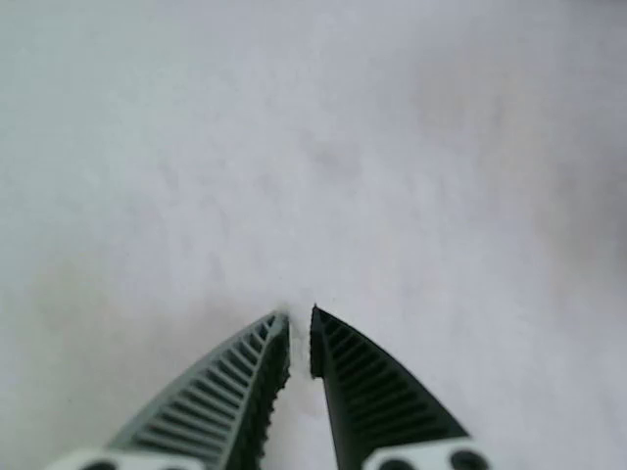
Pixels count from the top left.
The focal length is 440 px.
Depth check: which is nearer the camera, point (255, 143) or point (152, 341)?
point (152, 341)
Depth reading at point (582, 100), in cm? Number only.
18.8
Estimate the real-world distance between point (582, 100) and point (246, 107). Use cm. Number only.
14.8
